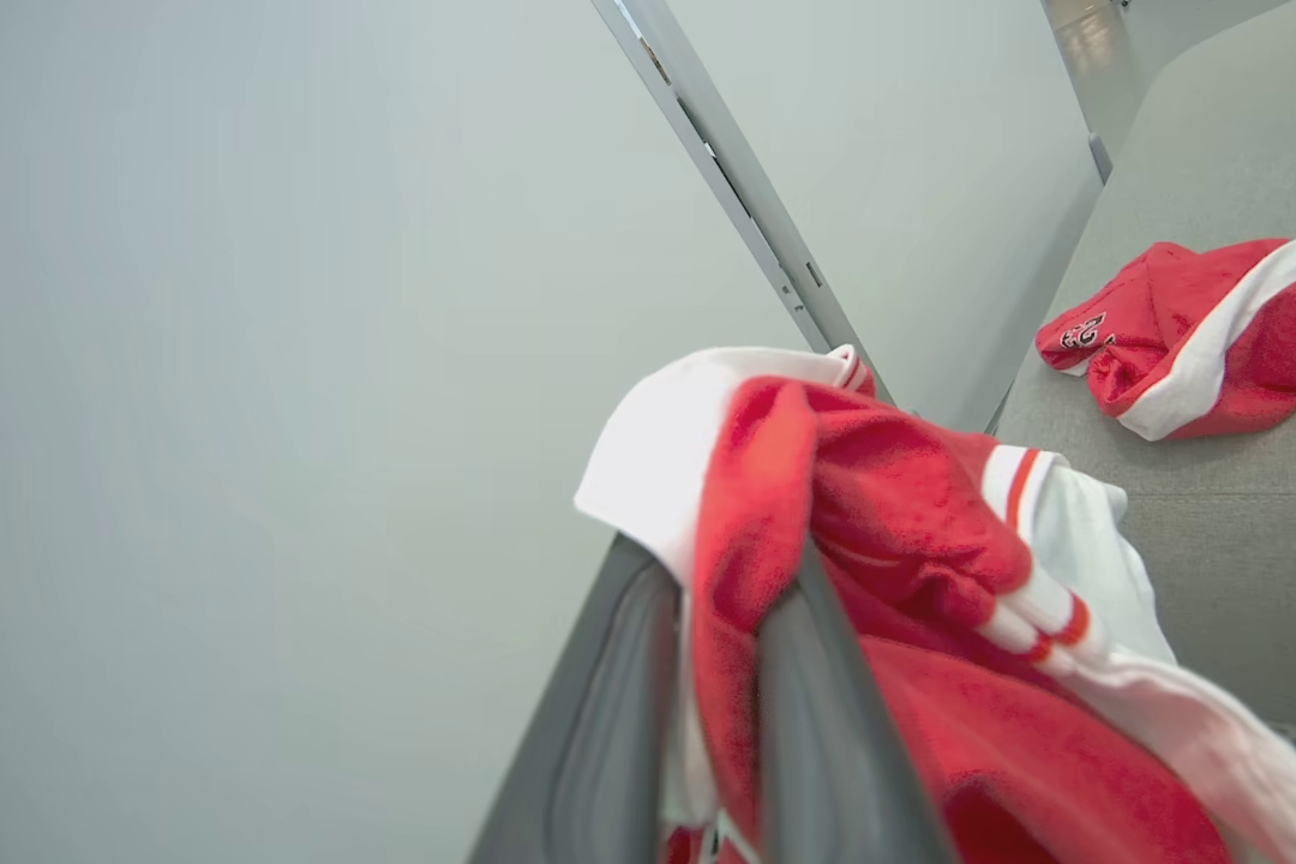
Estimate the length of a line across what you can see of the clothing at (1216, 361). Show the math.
Real size ≈ 12.4 cm
Endpoints: (1210, 252), (1220, 434)
Size in the image = √((1220 − 1210)² + (434 − 252)²) = 182 px
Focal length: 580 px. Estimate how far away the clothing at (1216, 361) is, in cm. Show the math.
Depth = focal length × real size ÷ size in the image = 580 × 12.4 ÷ 182 = 39.5 cm
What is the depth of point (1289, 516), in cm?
34.6
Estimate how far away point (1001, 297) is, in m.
1.008
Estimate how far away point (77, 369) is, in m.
0.335
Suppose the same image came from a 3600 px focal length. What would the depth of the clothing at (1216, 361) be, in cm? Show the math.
Depth = focal length × real size ÷ size in the image = 3600 × 12.4 ÷ 182 = 245.3 cm
